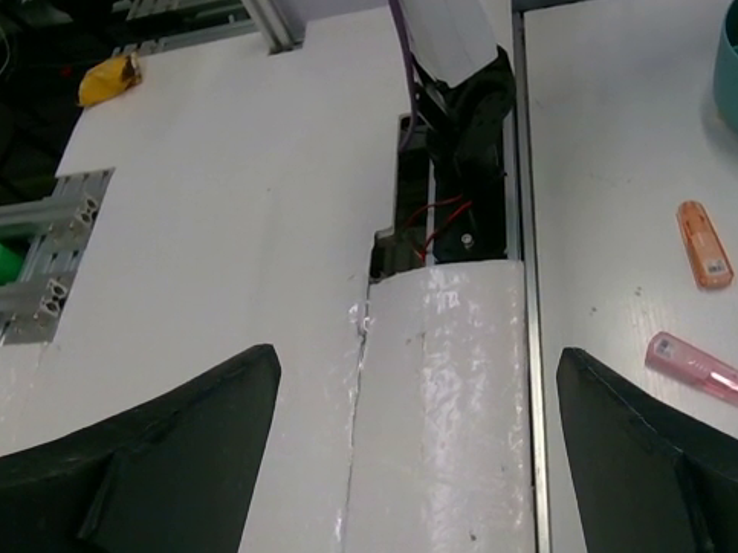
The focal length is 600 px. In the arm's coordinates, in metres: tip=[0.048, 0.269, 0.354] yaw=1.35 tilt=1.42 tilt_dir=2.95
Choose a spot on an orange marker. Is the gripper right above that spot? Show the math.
Orange marker: pixel (705, 249)
Going straight down, the gripper lands at: (538, 549)
Gap right in the image ≈ 0.158 m
Gap up in the image ≈ 0.224 m
Image right, in the arm's axes = (cos(yaw), sin(yaw)) = (cos(1.35), sin(1.35)) = (0.219, 0.976)
Image up, in the arm's axes = (-sin(yaw), cos(yaw)) = (-0.976, 0.219)
Move = gap right × image right + gap up × image up = 0.158 × (0.219, 0.976) + 0.224 × (-0.976, 0.219) = (-0.184, 0.203) m
Target = tip + move = (0.048, 0.269) + (-0.184, 0.203) = (-0.136, 0.472) m
Length of the move = √((-0.184)² + 0.203²) = 0.274 m
Lined up (within 0.02 m)? 0.274 ≥ 0.02, so no
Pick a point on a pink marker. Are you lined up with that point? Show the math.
Pink marker: pixel (677, 359)
Going straight down, the gripper lands at: (538, 549)
Gap right in the image ≈ 0.118 m
Gap up in the image ≈ 0.130 m
Image right, in the arm's axes = (cos(yaw), sin(yaw)) = (cos(1.35), sin(1.35)) = (0.219, 0.976)
Image up, in the arm's axes = (-sin(yaw), cos(yaw)) = (-0.976, 0.219)
Move = gap right × image right + gap up × image up = 0.118 × (0.219, 0.976) + 0.130 × (-0.976, 0.219) = (-0.101, 0.144) m
Target = tip + move = (0.048, 0.269) + (-0.101, 0.144) = (-0.053, 0.413) m
Length of the move = √((-0.101)² + 0.144²) = 0.176 m
Lined up (within 0.02 m)? 0.176 ≥ 0.02, so no
